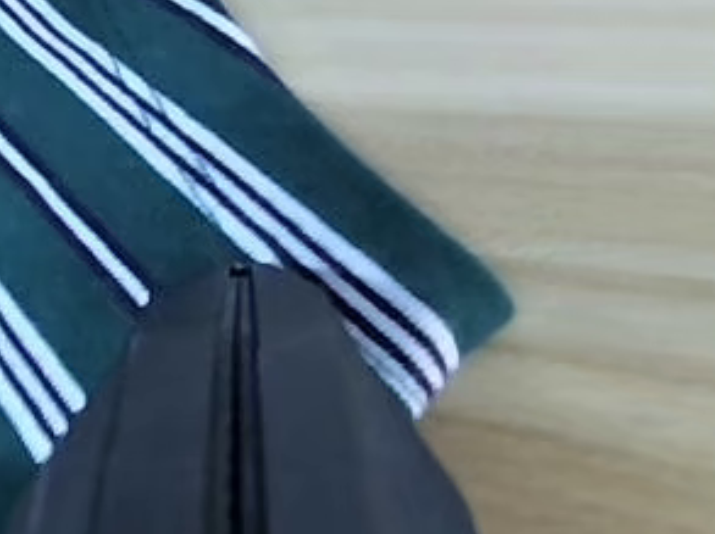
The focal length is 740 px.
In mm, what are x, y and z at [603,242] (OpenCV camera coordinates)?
(29, -3, 96)

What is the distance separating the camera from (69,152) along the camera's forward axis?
0.11 metres

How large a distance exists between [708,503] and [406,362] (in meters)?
0.03

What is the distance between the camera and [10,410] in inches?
3.82

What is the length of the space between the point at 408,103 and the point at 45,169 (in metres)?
0.06

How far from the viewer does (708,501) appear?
8.4cm

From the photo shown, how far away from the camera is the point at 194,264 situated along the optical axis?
10.0 cm

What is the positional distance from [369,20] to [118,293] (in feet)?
0.19

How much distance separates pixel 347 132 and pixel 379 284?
0.081ft

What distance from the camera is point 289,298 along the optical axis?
0.09 metres

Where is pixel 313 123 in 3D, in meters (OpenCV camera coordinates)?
(-0.007, -0.021, 0.109)

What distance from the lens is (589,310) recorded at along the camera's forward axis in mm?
93

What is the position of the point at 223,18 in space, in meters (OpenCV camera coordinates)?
(-0.022, -0.041, 0.119)

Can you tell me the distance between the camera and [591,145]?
102mm

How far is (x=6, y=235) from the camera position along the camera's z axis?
108mm

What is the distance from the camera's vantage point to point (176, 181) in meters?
0.11
